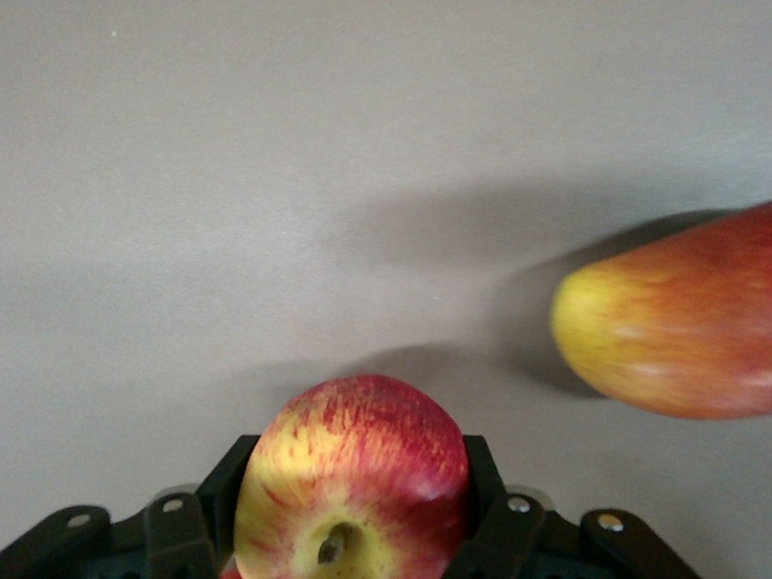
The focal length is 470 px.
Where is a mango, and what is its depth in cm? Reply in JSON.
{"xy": [676, 326], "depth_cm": 13.6}
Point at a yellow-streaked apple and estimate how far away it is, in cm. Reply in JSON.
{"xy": [356, 465], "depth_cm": 11.9}
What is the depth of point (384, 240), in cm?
19.1
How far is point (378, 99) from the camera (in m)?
0.18
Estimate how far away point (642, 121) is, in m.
0.17
